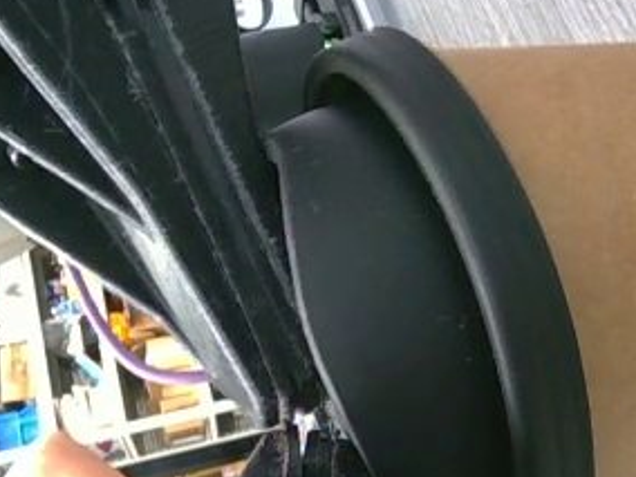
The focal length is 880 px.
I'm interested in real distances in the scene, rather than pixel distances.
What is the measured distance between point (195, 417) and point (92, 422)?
38.3 cm

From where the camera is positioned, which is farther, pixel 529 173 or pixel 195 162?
pixel 195 162

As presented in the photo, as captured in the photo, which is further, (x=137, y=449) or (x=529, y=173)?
(x=137, y=449)

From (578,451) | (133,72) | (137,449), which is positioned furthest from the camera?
(137,449)

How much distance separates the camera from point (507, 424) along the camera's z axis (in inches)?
3.98

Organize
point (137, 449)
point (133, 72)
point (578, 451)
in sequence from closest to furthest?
point (578, 451) → point (133, 72) → point (137, 449)

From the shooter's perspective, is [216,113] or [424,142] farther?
[216,113]

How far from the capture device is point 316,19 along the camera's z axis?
1.658ft

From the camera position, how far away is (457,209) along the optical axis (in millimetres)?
102

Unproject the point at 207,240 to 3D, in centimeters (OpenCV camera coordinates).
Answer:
(-1.6, 0.1, 13.1)

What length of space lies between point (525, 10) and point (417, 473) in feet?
0.702

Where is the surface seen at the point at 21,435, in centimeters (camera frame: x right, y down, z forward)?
(-107.9, 71.7, 314.3)

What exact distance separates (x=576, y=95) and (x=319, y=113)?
0.127 ft

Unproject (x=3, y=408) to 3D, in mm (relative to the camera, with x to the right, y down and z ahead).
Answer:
(-1158, 627, 3193)

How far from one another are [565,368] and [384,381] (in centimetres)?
2.1

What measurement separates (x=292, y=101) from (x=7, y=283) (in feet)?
10.655

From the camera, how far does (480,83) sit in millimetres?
116

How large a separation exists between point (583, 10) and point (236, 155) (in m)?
0.153

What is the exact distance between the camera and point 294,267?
11.4 centimetres

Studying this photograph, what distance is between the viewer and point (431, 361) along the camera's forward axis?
10.2 cm

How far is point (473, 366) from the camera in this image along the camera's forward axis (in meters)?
0.101

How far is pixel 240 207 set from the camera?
0.436 feet

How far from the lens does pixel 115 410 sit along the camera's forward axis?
3.257 meters
